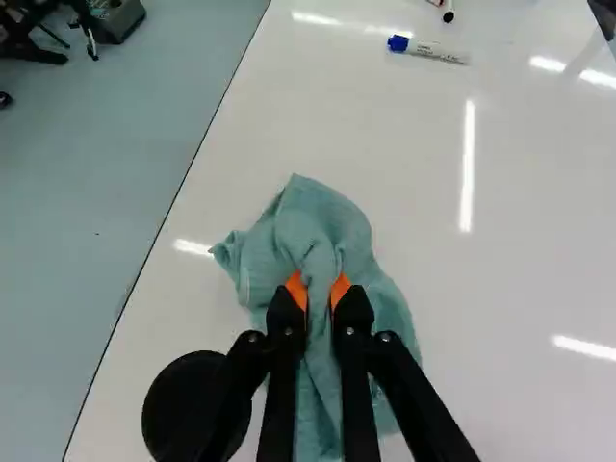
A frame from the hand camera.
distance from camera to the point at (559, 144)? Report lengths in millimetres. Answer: It's 288 millimetres away.
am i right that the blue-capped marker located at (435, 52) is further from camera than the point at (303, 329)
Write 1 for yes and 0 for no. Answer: 1
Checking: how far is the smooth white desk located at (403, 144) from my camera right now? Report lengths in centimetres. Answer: Estimated at 28.3 centimetres.
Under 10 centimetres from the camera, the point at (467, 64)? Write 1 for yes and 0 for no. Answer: 0
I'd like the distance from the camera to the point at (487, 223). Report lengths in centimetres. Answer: I'd estimate 24.9 centimetres.
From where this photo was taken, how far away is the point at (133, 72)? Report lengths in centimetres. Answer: It's about 139.3 centimetres away.
